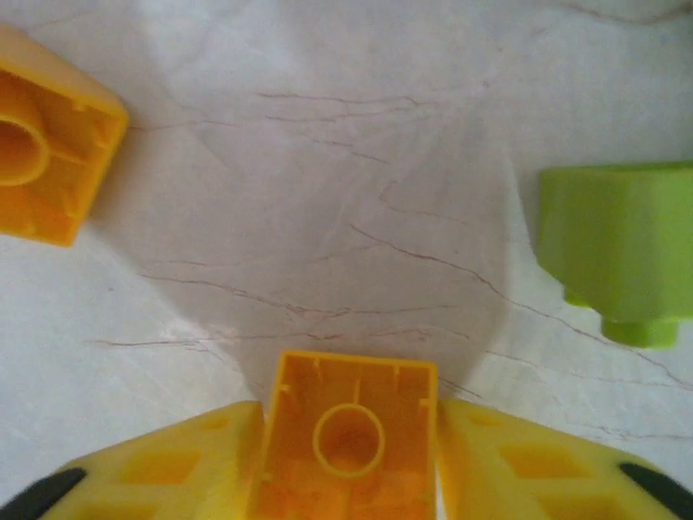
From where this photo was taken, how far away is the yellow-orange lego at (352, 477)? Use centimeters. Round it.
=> 8 centimeters.
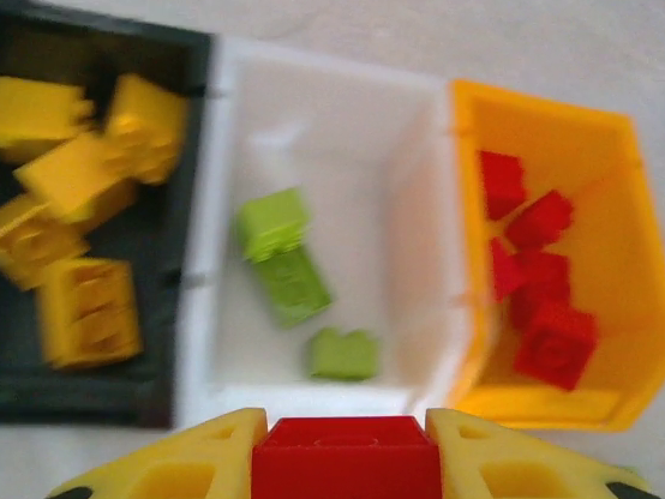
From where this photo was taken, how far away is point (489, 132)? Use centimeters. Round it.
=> 28 centimeters.
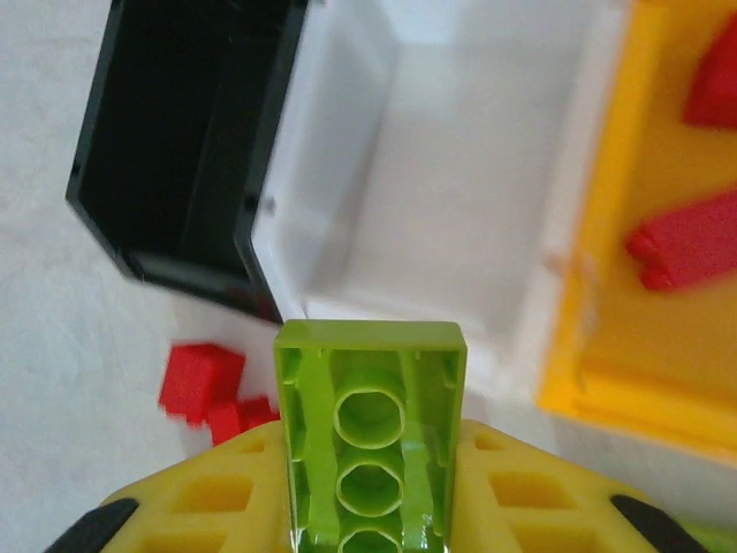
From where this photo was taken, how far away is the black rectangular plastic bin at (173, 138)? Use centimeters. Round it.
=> 28 centimeters.
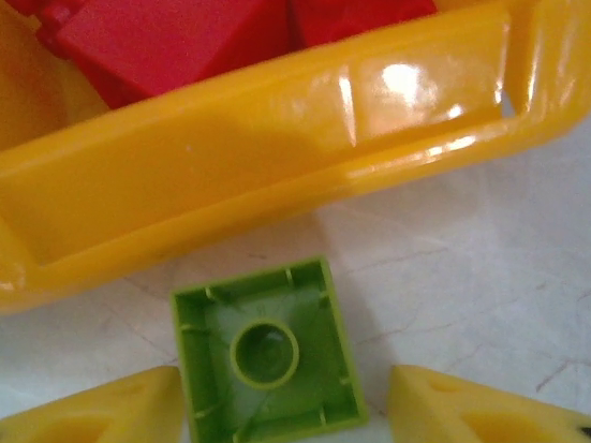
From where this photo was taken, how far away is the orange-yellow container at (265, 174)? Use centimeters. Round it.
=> 7 centimeters.
